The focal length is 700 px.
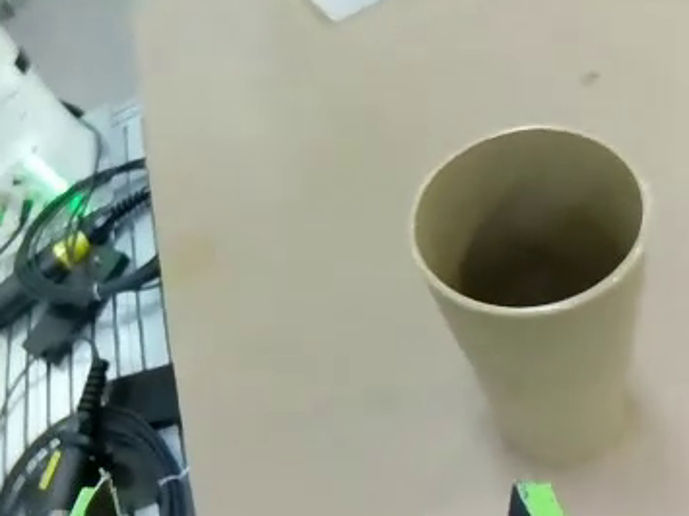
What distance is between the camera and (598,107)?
1.555 ft

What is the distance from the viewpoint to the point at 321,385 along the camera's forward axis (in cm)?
41.2

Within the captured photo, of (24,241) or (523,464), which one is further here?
(24,241)

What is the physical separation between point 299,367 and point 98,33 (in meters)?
2.820

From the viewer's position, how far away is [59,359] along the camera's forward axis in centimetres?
70.3

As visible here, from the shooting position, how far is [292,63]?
63.1 centimetres

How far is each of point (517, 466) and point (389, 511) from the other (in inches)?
2.77

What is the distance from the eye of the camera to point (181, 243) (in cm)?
53.0

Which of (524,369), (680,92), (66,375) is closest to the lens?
(524,369)

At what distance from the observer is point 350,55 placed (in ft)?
1.997

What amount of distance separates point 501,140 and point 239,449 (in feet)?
0.789

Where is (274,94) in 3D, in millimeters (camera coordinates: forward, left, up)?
(610, 61, 145)

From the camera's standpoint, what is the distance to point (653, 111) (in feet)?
1.492

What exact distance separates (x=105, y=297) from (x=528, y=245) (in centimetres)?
52.8

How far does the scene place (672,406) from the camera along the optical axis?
1.088 feet

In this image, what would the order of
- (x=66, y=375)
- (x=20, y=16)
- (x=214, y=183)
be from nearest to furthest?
(x=214, y=183), (x=66, y=375), (x=20, y=16)

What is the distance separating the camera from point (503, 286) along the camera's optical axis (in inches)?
12.78

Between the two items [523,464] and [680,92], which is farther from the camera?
[680,92]

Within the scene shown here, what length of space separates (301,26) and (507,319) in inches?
20.46

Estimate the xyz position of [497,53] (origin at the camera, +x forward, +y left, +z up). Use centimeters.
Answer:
(54.5, -12.5, 16.5)

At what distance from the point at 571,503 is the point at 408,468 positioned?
3.49 inches

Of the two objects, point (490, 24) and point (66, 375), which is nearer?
point (490, 24)

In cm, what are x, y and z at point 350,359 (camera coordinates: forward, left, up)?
(41.6, -0.4, -6.1)
